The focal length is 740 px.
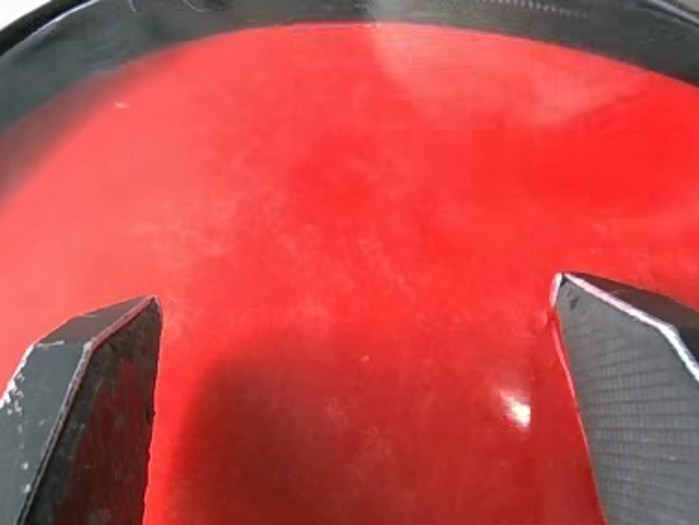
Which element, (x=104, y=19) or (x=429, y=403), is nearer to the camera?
(x=429, y=403)

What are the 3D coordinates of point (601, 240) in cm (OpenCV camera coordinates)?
(4.2, -0.4, 12.7)

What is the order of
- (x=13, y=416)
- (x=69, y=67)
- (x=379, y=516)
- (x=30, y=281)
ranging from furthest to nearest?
(x=69, y=67), (x=30, y=281), (x=379, y=516), (x=13, y=416)

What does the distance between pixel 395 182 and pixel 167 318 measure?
0.154 feet

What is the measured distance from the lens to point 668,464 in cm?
7.4

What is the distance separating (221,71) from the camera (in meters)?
0.150

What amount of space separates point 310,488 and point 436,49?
0.094m

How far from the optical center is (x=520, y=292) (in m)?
0.120

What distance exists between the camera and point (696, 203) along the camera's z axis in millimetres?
130

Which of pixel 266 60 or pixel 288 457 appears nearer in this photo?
pixel 288 457

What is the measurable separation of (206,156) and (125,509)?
7.4 centimetres

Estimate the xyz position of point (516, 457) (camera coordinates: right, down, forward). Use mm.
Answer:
(24, 28, 106)

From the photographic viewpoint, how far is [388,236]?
126mm

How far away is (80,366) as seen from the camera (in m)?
0.071

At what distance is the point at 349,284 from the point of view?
0.398 ft

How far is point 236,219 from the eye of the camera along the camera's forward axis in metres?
0.129

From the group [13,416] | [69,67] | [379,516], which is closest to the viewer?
[13,416]

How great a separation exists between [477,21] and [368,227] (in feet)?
0.188

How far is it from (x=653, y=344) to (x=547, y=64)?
86mm

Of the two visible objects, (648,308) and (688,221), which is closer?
(648,308)

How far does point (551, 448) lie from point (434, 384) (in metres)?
0.019

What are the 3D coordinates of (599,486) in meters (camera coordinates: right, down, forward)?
(0.032, 0.029, 0.094)

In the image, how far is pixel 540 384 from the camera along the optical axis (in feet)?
0.366
